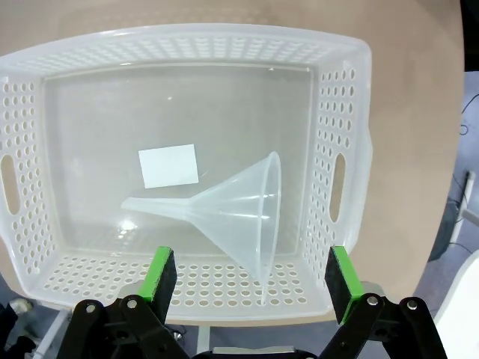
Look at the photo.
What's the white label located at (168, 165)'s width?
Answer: Something like 0.03 m.
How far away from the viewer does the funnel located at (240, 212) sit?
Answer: Somewhere near 0.24 m.
